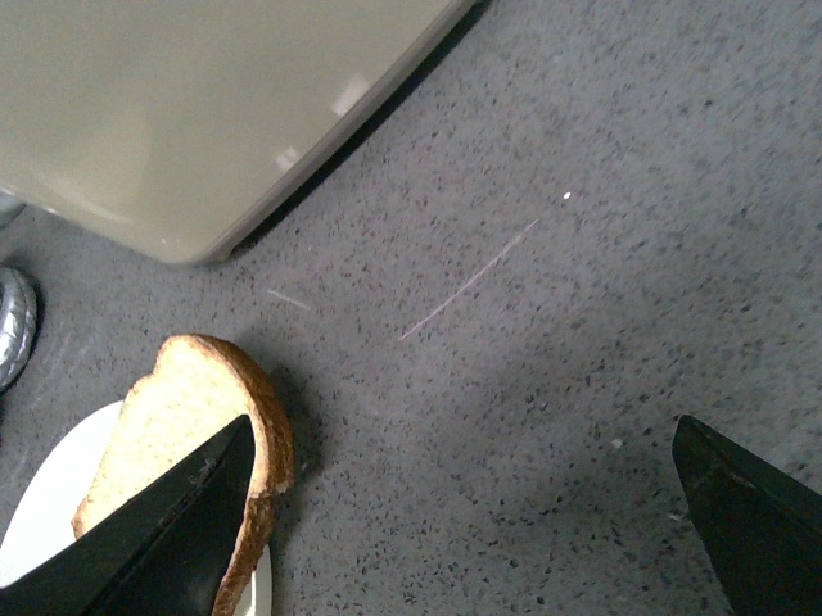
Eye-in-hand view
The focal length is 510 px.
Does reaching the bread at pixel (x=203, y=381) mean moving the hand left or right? left
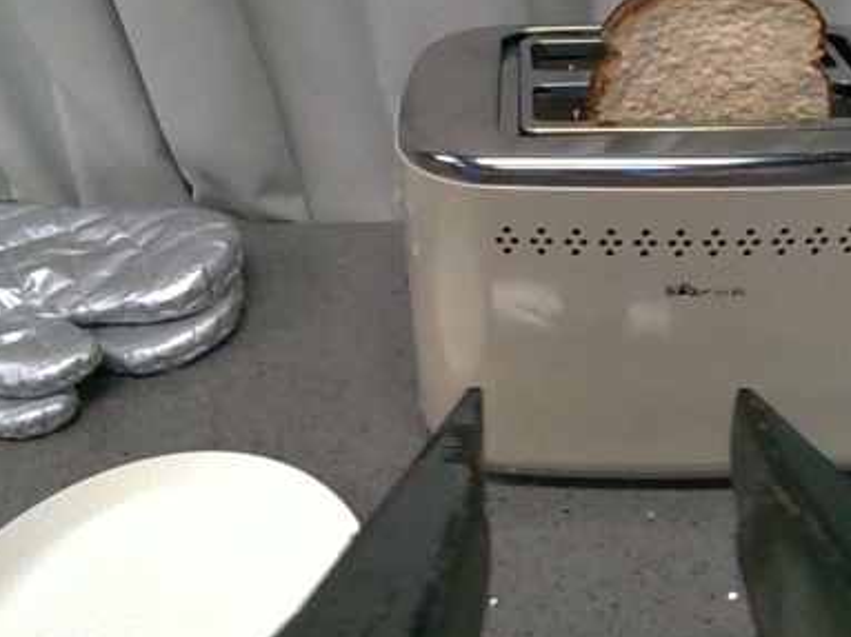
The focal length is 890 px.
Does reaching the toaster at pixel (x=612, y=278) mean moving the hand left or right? right
